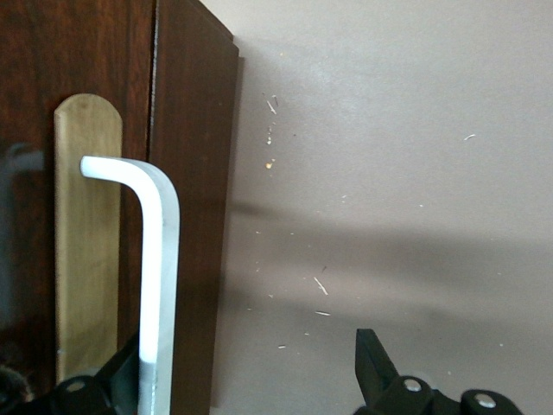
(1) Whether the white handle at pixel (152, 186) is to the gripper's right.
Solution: No.
